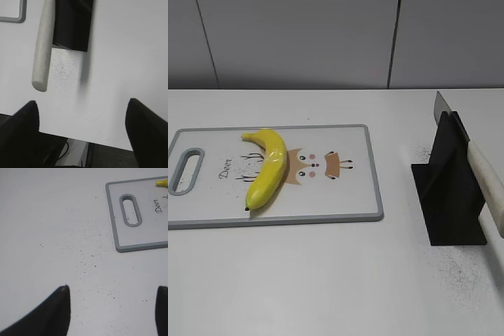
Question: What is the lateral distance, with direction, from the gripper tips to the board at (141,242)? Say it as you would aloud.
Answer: right by six centimetres

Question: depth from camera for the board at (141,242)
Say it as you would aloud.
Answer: forty-two centimetres

